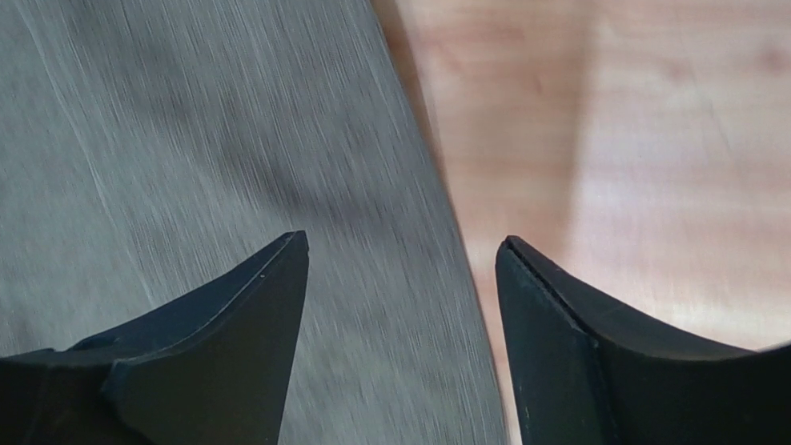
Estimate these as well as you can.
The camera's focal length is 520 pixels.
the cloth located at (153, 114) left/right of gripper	Left
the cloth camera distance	8.5 in
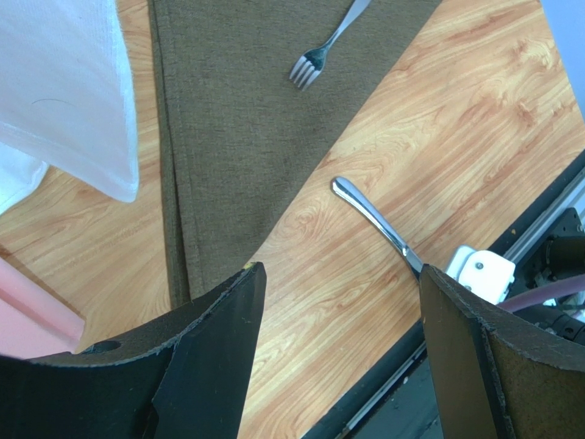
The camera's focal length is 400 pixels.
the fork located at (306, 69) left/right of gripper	Left
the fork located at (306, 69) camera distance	15.1 in
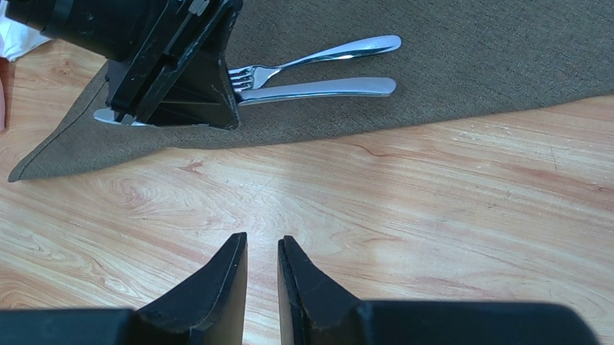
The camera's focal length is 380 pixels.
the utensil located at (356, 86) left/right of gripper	Right
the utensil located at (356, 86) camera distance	11.6 in
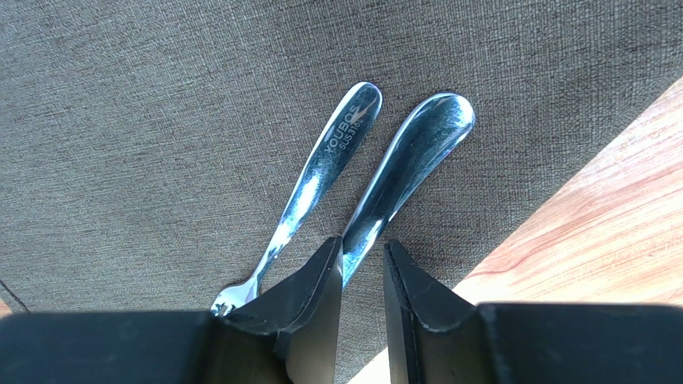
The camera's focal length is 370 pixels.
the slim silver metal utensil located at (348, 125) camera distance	5.2 in
